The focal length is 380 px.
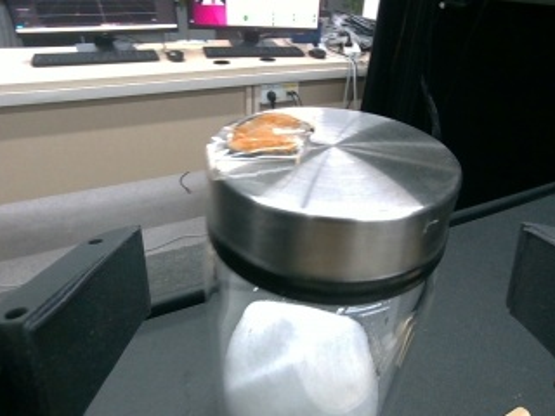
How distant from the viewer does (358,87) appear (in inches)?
69.42

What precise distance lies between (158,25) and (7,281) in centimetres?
129.5

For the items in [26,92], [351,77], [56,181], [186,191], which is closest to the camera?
[26,92]

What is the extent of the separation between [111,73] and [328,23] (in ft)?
3.732

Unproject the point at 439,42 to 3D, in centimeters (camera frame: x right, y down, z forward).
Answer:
(45.4, -46.3, 102.7)

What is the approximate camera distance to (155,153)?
1.550m

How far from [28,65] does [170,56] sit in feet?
1.740

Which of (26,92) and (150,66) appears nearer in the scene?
(26,92)

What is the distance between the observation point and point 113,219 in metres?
1.909

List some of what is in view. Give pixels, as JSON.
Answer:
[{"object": "glass jar", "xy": [323, 286]}, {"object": "brushed metal lid", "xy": [337, 196]}, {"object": "crinkly orange-ish sticker", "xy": [269, 134]}]

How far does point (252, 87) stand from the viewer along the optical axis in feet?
5.158

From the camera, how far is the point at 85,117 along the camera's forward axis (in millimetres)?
1368

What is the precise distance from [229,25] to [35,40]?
86.8cm

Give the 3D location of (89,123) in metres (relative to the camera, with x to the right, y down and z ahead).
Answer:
(-0.676, -0.303, 1.388)

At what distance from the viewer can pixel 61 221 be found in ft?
6.155

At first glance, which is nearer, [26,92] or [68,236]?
[26,92]

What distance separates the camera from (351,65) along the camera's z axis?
1.695m

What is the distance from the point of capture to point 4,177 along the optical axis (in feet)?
4.502
